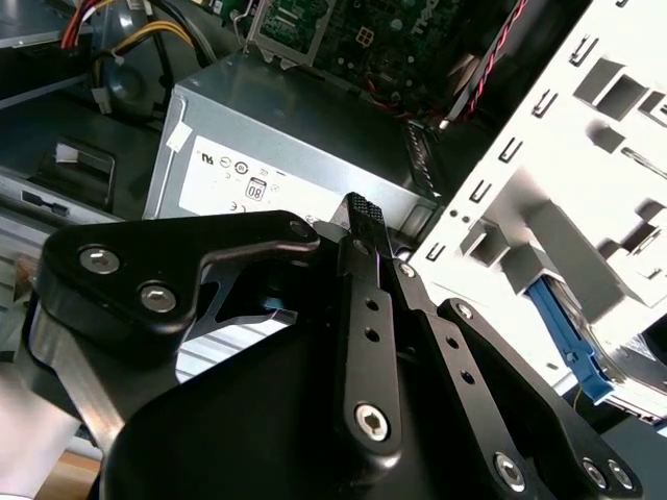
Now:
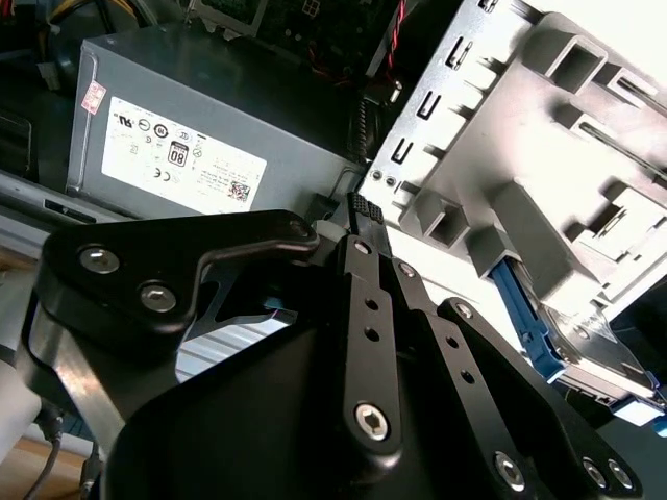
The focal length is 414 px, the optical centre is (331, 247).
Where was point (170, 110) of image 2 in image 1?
[251, 149]
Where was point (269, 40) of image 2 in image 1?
[321, 67]
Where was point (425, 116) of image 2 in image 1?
[506, 160]
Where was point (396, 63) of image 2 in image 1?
[477, 107]
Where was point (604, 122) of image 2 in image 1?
[646, 147]
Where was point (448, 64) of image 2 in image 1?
[534, 113]
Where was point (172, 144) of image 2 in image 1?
[251, 180]
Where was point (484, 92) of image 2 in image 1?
hidden
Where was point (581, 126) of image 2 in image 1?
[622, 151]
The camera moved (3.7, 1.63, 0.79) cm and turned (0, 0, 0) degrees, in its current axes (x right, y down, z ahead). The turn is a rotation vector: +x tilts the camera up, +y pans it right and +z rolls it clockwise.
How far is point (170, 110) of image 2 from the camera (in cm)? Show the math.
Same point in image 1: (251, 149)
Lens distortion: small
Without the rotation = (251, 149) rotated by (0, 0, 0) degrees = (251, 149)
Disparity in x = 251 - 170 = 81 px
Pixels from centre = 251 - 331 = -80 px
Depth = (focal length * move right - pixels from centre * move ahead) / disparity = (414 * 3.7 - (-80) * 0.79) / 81 = (1531.8 - (-63.2)) / 81 = 1595 / 81 = 19.7 cm
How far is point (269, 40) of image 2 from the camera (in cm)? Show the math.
Same point in image 1: (321, 67)
Lens distortion: small
Without the rotation = (321, 67) rotated by (0, 0, 0) degrees = (321, 67)
Disparity in x = 321 - 269 = 52 px
Pixels from centre = 321 - 331 = -10 px
Depth = (focal length * move right - pixels from centre * move ahead) / disparity = (414 * 3.7 - (-10) * 0.79) / 52 = (1531.8 - (-7.9)) / 52 = 1539.7 / 52 = 29.6 cm
